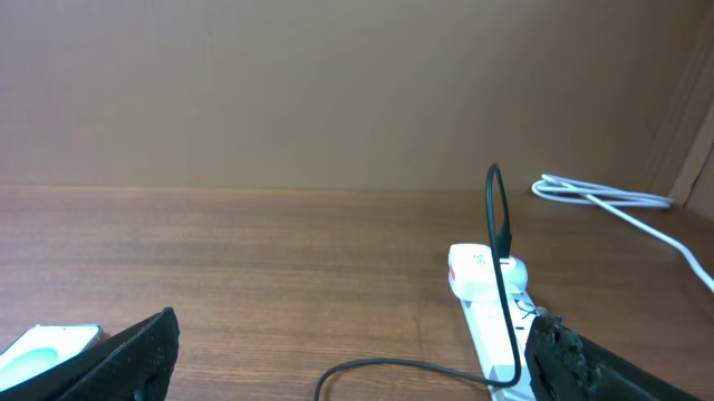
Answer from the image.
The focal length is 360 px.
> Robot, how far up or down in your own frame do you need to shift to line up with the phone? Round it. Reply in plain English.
Relative to where the jaws point in the wrist view, the phone is 18 cm down.
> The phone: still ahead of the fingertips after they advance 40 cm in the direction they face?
No
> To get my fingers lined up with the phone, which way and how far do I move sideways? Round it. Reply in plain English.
The lateral move that lines the hand up with the phone is 27 cm left.
